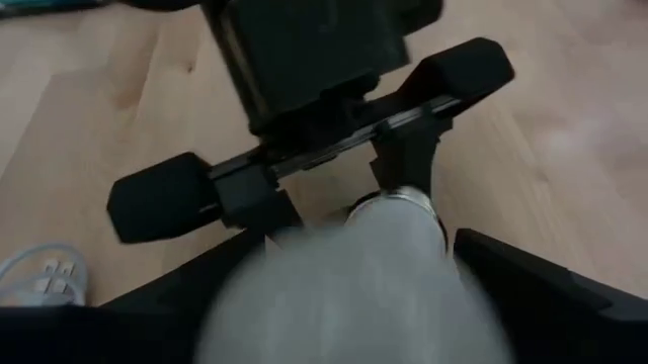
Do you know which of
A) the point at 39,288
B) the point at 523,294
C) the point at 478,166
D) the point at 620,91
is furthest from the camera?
the point at 620,91

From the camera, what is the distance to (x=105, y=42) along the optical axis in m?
0.318

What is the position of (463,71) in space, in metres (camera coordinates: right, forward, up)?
(0.064, 0.149, 0.051)

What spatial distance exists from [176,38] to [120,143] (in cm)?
13.0

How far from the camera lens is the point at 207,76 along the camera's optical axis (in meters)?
0.290

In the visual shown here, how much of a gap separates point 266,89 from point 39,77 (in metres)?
0.324

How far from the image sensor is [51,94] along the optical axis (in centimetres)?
28.1

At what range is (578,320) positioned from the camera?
6.1cm

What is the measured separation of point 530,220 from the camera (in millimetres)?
211

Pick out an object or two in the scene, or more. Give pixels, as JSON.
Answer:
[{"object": "lightbulb", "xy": [350, 288]}]

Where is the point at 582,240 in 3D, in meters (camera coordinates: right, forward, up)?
(0.161, 0.203, -0.036)

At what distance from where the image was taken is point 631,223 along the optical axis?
209 millimetres

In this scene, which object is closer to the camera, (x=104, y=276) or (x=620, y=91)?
(x=104, y=276)

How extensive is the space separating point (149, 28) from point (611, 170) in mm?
418

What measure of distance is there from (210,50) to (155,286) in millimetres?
291

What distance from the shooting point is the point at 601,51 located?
298 millimetres

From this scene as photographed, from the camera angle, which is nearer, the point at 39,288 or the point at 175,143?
the point at 39,288

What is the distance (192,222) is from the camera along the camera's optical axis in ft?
0.434
